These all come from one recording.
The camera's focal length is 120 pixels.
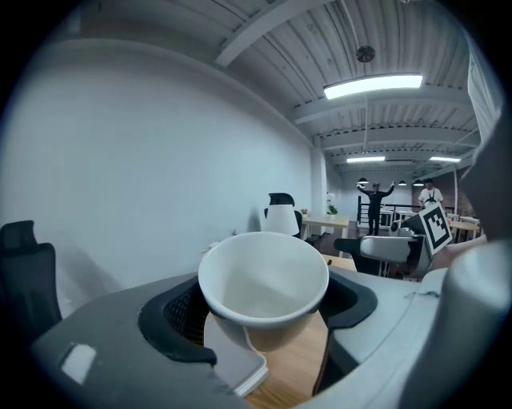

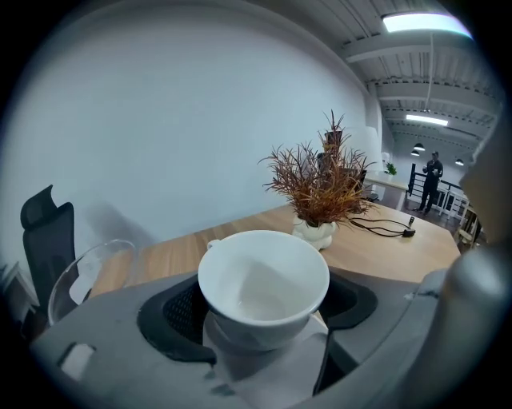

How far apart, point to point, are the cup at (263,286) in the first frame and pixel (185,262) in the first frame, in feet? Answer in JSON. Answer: {"estimate_ft": 3.7}
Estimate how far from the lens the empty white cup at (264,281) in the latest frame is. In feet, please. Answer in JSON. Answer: {"estimate_ft": 0.3}
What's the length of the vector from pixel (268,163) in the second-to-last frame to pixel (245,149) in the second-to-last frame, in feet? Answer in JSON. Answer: {"estimate_ft": 1.5}
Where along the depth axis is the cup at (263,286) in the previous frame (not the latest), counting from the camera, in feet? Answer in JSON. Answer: {"estimate_ft": 0.3}
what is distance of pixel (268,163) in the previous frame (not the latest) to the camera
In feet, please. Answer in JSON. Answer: {"estimate_ft": 5.4}
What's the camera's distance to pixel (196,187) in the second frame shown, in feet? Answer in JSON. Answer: {"estimate_ft": 2.3}
